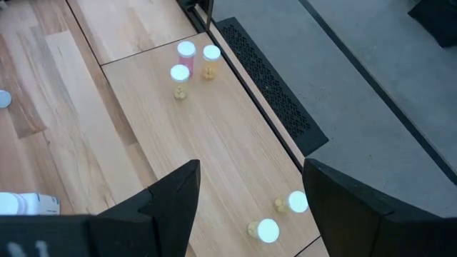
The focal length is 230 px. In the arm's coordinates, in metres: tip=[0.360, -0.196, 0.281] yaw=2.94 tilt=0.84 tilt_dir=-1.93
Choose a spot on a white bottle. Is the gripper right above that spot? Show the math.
White bottle: pixel (31, 203)
Going straight down, the gripper lands at: (210, 220)
Offset right in the image ~ -0.218 m
Offset up in the image ~ 0.012 m
Image right, in the arm's axes = (cos(yaw), sin(yaw)) = (cos(2.94), sin(2.94)) = (-0.980, 0.200)
Image up, in the arm's axes = (-sin(yaw), cos(yaw)) = (-0.200, -0.980)
Move = offset right * image right + offset up * image up = -0.218 * (-0.980, 0.200) + 0.012 * (-0.200, -0.980) = (0.211, -0.055) m
New position = tip + move = (0.360, -0.196) + (0.211, -0.055) = (0.571, -0.251) m
Length of the move = sqrt(0.211**2 + (-0.055)**2) = 0.218 m
Lined up (within 0.02 m)? 0.218 >= 0.02, so no
